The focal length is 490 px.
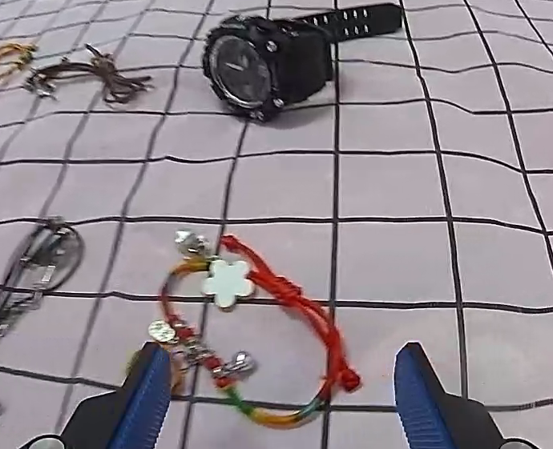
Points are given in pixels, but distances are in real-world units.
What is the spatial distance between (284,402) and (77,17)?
34.7 cm

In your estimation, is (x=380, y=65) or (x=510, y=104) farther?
(x=380, y=65)

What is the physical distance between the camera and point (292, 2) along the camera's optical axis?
330 millimetres

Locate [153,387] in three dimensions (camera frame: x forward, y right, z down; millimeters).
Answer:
(102, -27, 36)

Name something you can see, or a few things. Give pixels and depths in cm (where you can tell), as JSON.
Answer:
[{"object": "white flower charm", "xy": [228, 282], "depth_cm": 18.5}, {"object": "dark cord necklace", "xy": [23, 304]}, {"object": "black watch", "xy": [271, 66], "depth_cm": 22.2}]

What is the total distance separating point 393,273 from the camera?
18.3 cm

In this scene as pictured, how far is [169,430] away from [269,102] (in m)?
0.16

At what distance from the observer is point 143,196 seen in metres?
0.22

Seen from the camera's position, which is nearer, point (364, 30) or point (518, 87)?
point (518, 87)

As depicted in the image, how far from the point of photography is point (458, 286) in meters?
0.18

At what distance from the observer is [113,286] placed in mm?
194

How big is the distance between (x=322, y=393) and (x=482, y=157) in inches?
5.28

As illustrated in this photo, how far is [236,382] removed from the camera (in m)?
0.16

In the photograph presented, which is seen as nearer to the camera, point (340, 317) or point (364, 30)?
point (340, 317)

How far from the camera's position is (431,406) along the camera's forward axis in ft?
0.30

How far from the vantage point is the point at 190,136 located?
0.811ft

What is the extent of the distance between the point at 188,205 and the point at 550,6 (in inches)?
12.36

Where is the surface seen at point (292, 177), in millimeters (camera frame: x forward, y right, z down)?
(220, 7, -21)
